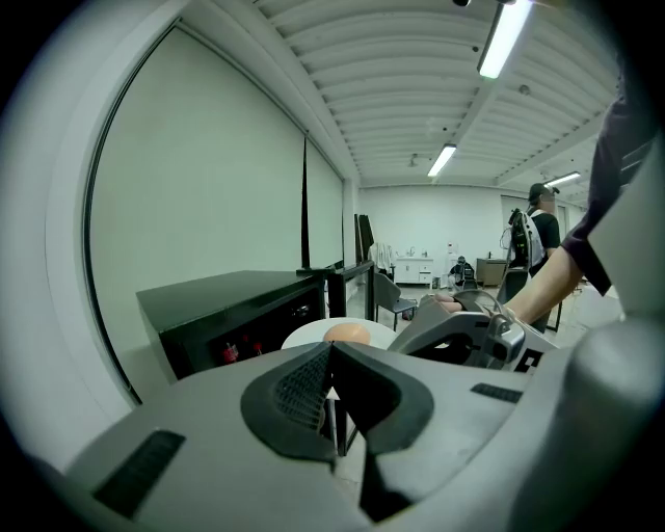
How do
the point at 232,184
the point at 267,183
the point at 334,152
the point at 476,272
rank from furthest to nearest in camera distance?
the point at 476,272 > the point at 334,152 > the point at 267,183 > the point at 232,184

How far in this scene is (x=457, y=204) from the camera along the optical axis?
361.8 centimetres

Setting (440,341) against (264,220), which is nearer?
(440,341)

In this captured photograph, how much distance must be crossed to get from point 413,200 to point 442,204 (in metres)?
0.854

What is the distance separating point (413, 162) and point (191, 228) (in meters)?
3.417

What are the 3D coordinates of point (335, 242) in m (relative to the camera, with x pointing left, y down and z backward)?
(-0.054, -0.406, -3.025)

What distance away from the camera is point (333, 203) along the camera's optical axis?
2874 millimetres

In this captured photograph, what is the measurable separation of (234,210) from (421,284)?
4.363m

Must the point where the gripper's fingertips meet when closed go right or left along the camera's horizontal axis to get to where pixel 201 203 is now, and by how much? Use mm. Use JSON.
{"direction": "left", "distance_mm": 728}

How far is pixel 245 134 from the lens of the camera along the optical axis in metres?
0.891

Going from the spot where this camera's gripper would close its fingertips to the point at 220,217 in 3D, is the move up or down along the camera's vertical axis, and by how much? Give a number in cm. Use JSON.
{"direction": "up", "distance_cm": 33.4}

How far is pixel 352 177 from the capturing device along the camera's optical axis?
11.482ft

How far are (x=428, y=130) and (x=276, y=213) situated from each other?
2.759m

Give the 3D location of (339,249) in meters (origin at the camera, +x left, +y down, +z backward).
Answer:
(-0.146, -0.289, -3.309)

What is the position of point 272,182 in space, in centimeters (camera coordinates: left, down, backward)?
(53.6, -73.3, -127.7)

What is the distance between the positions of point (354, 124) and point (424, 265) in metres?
3.507

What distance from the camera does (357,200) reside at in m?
4.155

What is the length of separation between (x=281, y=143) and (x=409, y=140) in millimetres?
2379

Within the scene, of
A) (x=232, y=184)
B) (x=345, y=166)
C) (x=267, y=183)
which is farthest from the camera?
(x=345, y=166)

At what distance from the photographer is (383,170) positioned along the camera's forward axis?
3.643 metres

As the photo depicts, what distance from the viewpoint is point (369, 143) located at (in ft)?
8.152

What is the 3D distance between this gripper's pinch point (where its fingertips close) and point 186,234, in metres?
0.929

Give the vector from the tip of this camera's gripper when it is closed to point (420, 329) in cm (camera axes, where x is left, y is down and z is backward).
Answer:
(-8.6, 1.8, -3.8)

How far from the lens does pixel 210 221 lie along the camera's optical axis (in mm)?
758

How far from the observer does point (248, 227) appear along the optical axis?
3.488 feet

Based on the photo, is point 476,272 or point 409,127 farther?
point 476,272

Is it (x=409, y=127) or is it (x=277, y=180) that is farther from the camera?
(x=409, y=127)
